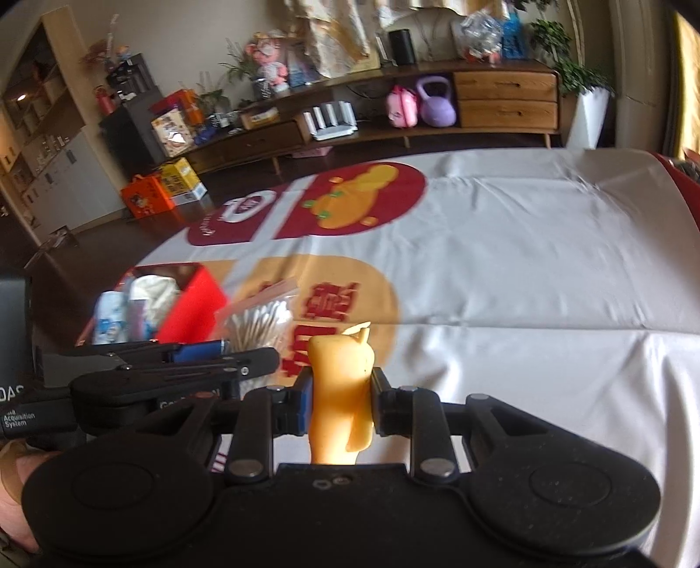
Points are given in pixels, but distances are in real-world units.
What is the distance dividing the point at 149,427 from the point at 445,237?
361 mm

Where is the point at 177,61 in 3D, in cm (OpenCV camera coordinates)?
(-116.8, -167.3, 162.7)

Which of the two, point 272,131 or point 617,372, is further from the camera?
point 272,131

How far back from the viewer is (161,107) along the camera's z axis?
1.78 meters

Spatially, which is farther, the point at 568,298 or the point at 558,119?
the point at 558,119

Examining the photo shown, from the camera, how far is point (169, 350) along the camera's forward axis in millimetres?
210

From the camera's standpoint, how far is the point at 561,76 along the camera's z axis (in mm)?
972

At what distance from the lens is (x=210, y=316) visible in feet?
1.20

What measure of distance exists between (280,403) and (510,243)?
1.079ft

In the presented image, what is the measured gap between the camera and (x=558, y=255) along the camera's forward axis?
302mm

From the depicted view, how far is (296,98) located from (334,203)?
148.4 centimetres

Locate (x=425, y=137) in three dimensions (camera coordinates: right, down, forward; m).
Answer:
(0.454, -0.893, 1.620)

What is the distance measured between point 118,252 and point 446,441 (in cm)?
256.0

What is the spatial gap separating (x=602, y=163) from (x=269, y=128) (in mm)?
1671

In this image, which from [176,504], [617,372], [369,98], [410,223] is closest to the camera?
[176,504]

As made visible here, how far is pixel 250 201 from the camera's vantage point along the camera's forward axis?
585 mm

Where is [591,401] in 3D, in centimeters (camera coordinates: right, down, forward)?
(19.7, 8.2, 19.3)

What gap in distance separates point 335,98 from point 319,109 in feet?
0.36

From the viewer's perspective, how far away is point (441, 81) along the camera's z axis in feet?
4.09

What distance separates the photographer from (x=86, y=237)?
2650 mm

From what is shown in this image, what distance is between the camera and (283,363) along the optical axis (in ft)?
1.01

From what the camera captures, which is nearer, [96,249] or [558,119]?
[558,119]

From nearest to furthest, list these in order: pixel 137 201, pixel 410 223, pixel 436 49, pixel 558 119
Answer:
1. pixel 410 223
2. pixel 558 119
3. pixel 436 49
4. pixel 137 201
